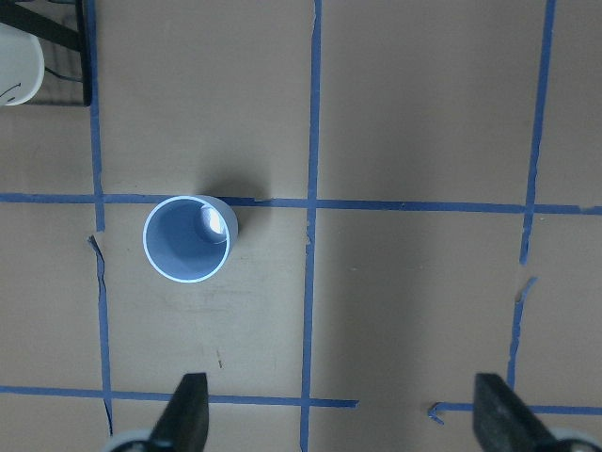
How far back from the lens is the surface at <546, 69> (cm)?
Around 45.9 cm.
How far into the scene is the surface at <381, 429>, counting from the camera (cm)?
Around 52.5 cm.
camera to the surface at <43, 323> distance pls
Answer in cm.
Around 51.6 cm.
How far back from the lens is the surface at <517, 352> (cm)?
Around 50.7 cm.
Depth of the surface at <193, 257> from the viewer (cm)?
Around 45.3 cm.
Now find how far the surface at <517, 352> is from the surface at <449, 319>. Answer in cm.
Around 9.1 cm.
